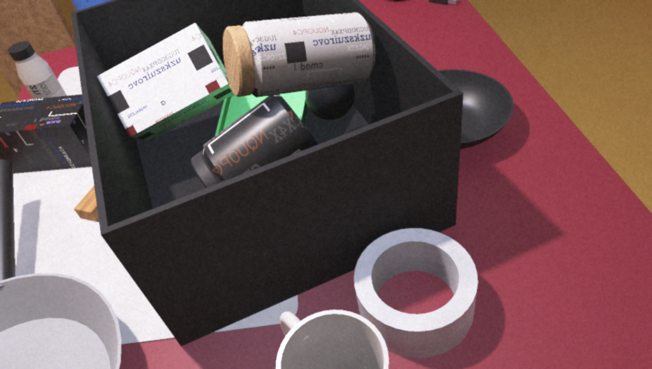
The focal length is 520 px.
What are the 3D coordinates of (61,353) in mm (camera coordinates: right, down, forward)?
(-254, 162, 501)

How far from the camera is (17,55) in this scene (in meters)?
0.706

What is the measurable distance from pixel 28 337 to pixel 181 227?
0.253 m

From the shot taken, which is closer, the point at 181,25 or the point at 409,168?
the point at 409,168

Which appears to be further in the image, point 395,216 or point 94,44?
point 94,44

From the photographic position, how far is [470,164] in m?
0.606

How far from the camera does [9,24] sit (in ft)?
6.053

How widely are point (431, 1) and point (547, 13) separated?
5.153ft

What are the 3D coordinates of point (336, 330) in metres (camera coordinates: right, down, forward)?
(0.008, 0.109, 0.388)

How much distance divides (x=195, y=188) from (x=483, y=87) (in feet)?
1.254

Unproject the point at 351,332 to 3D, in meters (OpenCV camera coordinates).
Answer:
(0.019, 0.109, 0.385)

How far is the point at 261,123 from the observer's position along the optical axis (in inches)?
19.73

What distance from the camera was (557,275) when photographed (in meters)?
0.491

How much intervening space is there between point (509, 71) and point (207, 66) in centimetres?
40.9

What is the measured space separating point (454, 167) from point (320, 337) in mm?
202

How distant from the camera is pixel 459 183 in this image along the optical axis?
0.589m

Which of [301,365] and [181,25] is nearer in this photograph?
[301,365]

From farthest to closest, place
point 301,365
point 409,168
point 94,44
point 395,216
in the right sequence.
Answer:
point 94,44 > point 395,216 > point 409,168 > point 301,365

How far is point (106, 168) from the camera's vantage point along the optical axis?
45.2 centimetres

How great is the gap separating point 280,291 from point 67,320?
223 mm

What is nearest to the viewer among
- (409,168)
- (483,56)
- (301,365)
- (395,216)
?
(301,365)

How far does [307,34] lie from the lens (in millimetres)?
486

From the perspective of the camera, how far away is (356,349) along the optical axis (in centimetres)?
40.3
